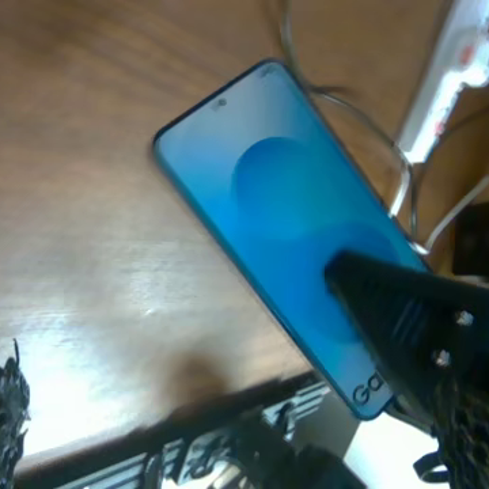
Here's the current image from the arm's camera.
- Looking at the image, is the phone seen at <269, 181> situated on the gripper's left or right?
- Right
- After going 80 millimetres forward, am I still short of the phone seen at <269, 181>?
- Yes
